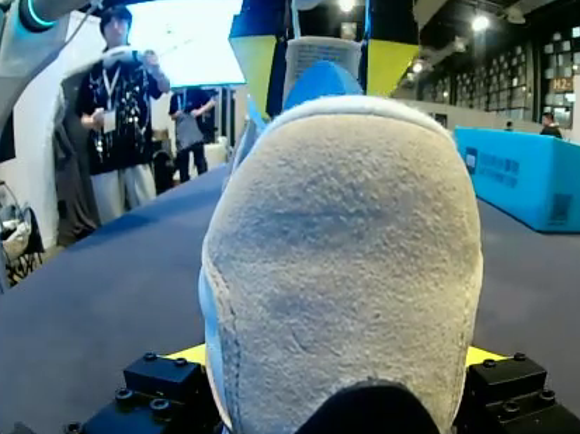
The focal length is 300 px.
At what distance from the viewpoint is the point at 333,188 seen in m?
0.056

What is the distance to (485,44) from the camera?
14.950 feet

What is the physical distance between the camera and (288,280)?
2.24 inches

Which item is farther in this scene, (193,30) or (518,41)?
(518,41)

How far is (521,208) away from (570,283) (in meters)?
0.209

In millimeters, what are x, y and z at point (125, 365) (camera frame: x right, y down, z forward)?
(-100, 83, 138)

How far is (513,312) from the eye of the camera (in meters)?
0.163

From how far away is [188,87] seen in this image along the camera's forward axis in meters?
1.702

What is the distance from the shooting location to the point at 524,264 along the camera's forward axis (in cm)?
23.0

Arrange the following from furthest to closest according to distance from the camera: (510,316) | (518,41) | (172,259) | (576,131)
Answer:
1. (518,41)
2. (576,131)
3. (172,259)
4. (510,316)

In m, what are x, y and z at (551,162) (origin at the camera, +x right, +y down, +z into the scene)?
(0.351, -0.083, 0.282)

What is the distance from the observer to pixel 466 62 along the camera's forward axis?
4.986 m

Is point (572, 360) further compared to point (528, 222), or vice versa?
point (528, 222)

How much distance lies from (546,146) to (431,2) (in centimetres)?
651.8

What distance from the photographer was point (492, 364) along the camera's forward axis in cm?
6.4

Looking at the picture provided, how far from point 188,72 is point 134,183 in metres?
0.787

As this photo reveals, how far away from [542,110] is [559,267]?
6534 mm

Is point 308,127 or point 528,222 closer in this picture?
point 308,127

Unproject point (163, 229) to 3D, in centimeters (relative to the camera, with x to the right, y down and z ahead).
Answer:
(-16.6, 1.4, 36.1)

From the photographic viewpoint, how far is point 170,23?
59.95 inches

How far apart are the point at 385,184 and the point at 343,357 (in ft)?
0.113

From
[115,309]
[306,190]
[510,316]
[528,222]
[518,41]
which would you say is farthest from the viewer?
[518,41]

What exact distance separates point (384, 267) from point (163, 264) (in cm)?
25.8
